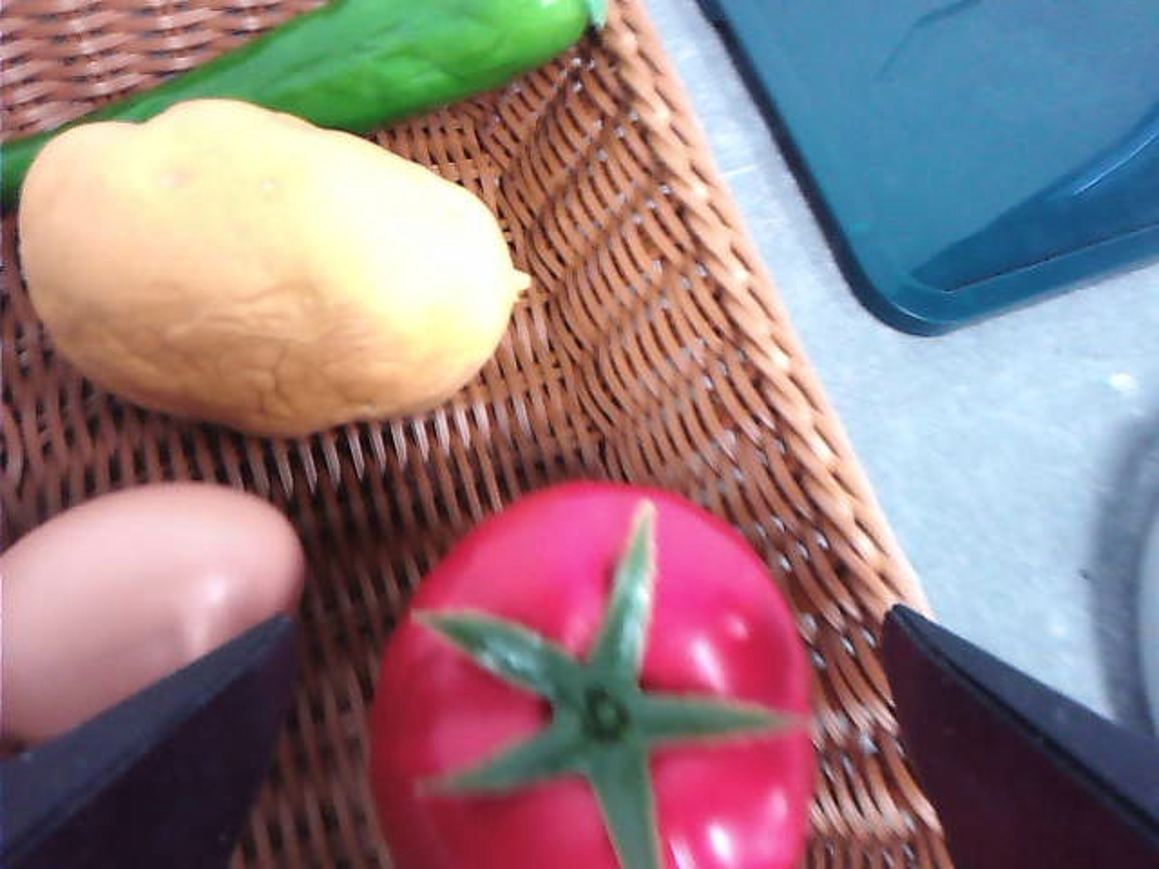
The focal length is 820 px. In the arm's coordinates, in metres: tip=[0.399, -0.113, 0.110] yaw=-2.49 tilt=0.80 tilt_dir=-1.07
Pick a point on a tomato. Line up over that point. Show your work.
Tomato: pixel (598, 696)
Where the gripper would land: (596, 637)
Offset right in the picture: about 0.000 m
Offset up in the picture: about -0.008 m
Picture right, in the arm's axes = (cos(yaw), sin(yaw)) = (cos(-2.49), sin(-2.49)) = (-0.795, -0.606)
Picture up, in the arm's axes = (-sin(yaw), cos(yaw)) = (0.606, -0.795)
Move = offset right * picture right + offset up * picture up = 0.000 * (-0.795, -0.606) + (-0.008) * (0.606, -0.795) = (-0.005, 0.006) m
New position = tip + move = (0.399, -0.113) + (-0.005, 0.006) = (0.394, -0.107) m
Distance to move = sqrt((-0.005)^2 + 0.006^2) = 0.008 m
Lined up before moving (within 0.02 m)? 0.008 < 0.02, so yes
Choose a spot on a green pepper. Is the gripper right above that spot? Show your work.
Green pepper: pixel (364, 55)
Where the gripper would land: (596, 637)
Offset right in the picture: about -0.050 m
Offset up in the picture: about 0.132 m
Picture right, in the arm's axes = (cos(yaw), sin(yaw)) = (cos(-2.49), sin(-2.49)) = (-0.795, -0.606)
Picture up, in the arm's axes = (-sin(yaw), cos(yaw)) = (0.606, -0.795)
Move = offset right * picture right + offset up * picture up = -0.050 * (-0.795, -0.606) + 0.132 * (0.606, -0.795) = (0.120, -0.075) m
New position = tip + move = (0.399, -0.113) + (0.120, -0.075) = (0.519, -0.188) m
Distance to move = sqrt(0.120^2 + (-0.075)^2) = 0.142 m
Lined up (within 0.02 m)? 0.142 >= 0.02, so no
